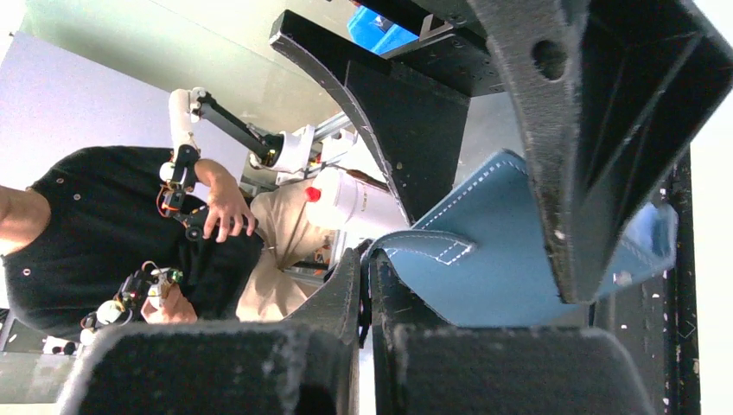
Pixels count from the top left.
<question>What distance separates the point at (162, 383) from the camera?</question>
<answer>About 3.1 centimeters from the camera.</answer>
<question>Find out if the point at (166, 63) is farther than 290 centimeters from the camera
(yes/no)</question>
<answer>no</answer>
<question>Tell me the depth offset from the point at (669, 95) to the point at (77, 80).</question>
<answer>My estimate is 150.7 centimeters.</answer>
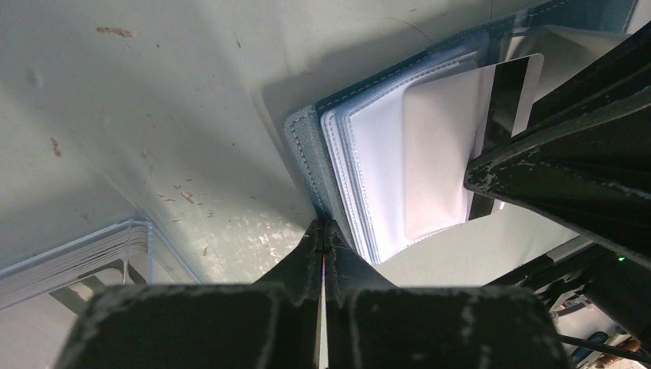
<question>What distance separates the point at (366, 122) from the camera?</question>
<answer>About 11.2 centimeters from the camera.</answer>
<question>Find out if the point at (471, 165) is farther than 30 centimeters from the camera
(yes/no)</question>
<answer>no</answer>
<question>Tell me the depth offset from the point at (43, 116) to the point at (611, 201).</question>
<answer>My estimate is 2.2 centimeters.</answer>
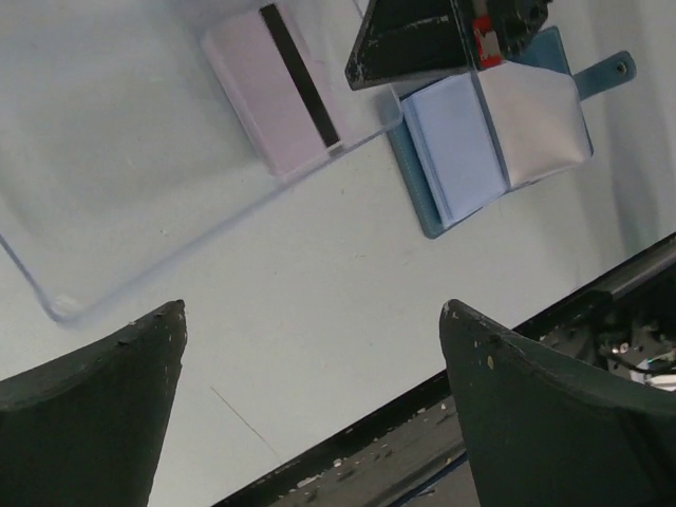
<question>What distance separates the point at (151, 355) from the camera?</question>
<answer>About 11.6 centimeters from the camera.</answer>
<question>Find out if the point at (18, 205) is farther than 10 centimeters from the camera
(yes/no)</question>
<answer>yes</answer>
<question>Tell me the depth offset from the point at (128, 423) to the point at (152, 71).</question>
<answer>My estimate is 14.4 centimeters.</answer>
